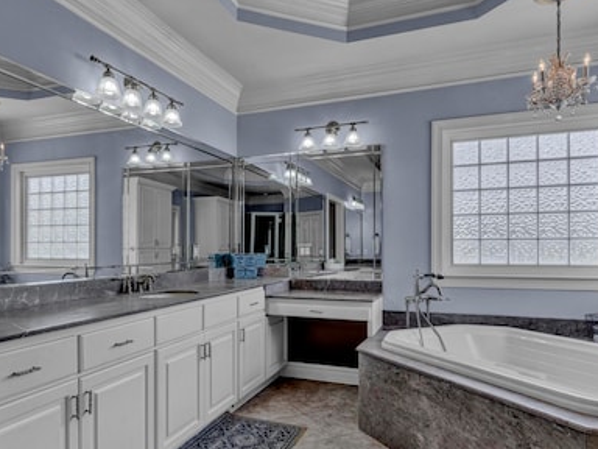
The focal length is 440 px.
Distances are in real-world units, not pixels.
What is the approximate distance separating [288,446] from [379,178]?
2.22 metres

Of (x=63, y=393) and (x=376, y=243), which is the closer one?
(x=63, y=393)

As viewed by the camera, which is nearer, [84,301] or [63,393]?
[63,393]

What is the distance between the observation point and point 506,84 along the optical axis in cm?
346

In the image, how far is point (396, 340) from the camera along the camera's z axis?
2841 millimetres

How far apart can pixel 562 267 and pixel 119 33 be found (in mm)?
3428

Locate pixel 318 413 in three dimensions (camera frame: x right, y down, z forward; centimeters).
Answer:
(13, 131, 298)

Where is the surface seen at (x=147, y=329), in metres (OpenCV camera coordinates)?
(-0.74, 0.51, 2.05)

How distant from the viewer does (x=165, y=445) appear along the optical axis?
2.15 metres

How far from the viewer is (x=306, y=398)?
3.27 metres

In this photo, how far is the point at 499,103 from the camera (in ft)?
11.4

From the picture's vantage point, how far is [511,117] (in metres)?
3.42

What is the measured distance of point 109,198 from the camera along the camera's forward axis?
2.56 metres

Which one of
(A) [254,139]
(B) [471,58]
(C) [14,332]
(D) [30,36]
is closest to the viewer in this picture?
(C) [14,332]

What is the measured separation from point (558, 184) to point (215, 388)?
2854mm

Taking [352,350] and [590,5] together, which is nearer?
[590,5]

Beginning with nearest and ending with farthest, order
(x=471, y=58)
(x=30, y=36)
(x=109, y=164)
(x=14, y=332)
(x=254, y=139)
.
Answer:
(x=14, y=332) < (x=30, y=36) < (x=109, y=164) < (x=471, y=58) < (x=254, y=139)

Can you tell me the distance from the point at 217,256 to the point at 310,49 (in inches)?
73.5

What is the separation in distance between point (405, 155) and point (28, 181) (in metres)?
2.74

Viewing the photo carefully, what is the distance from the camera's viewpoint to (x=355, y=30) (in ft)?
10.7

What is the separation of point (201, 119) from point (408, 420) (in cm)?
271

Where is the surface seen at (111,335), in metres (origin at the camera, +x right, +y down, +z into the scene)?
(-0.82, 0.49, 1.83)

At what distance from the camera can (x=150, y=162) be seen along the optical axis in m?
2.94
